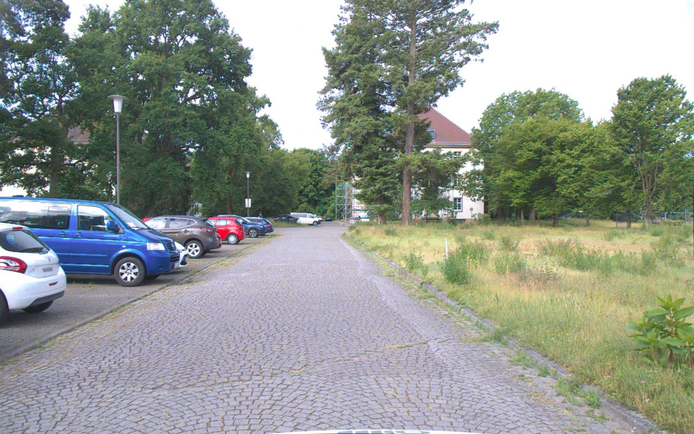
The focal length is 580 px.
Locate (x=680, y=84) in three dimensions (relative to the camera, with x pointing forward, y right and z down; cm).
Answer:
(4392, 2464, -927)

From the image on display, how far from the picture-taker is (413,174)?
5256 cm

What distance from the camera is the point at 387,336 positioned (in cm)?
763

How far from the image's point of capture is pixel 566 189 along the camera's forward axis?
202ft

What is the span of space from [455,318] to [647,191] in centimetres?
4211

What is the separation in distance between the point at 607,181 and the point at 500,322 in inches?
1622

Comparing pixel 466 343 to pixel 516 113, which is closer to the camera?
pixel 466 343

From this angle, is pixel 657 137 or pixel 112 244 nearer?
pixel 112 244

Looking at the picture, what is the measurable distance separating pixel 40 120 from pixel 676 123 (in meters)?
51.3

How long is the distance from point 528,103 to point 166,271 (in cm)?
7207

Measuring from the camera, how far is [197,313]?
957 cm

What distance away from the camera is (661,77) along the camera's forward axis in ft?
146

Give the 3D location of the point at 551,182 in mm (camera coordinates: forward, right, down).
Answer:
(60818, 20748, -3127)

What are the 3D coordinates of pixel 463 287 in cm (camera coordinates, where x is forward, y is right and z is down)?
(1109, 211, 133)

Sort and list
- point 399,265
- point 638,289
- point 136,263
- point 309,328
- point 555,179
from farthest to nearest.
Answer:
point 555,179
point 399,265
point 136,263
point 638,289
point 309,328

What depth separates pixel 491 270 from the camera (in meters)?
14.1

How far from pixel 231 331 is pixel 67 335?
2.49m

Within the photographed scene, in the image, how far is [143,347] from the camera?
275 inches

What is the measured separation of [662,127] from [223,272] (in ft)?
125

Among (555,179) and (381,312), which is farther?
(555,179)

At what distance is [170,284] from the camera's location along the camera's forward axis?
1444cm

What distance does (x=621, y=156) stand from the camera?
4402 centimetres

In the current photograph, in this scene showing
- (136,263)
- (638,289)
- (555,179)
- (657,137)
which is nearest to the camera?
(638,289)
